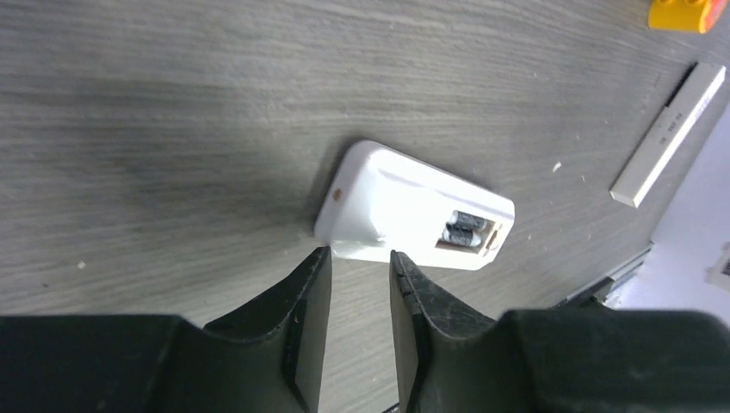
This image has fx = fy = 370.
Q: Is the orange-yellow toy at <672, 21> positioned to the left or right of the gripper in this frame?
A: right
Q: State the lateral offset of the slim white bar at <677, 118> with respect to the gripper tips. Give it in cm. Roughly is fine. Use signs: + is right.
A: 32
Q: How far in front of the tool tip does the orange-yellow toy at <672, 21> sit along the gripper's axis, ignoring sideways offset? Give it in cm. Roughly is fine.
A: 18
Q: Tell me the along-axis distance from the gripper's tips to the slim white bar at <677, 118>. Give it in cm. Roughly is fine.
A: 22
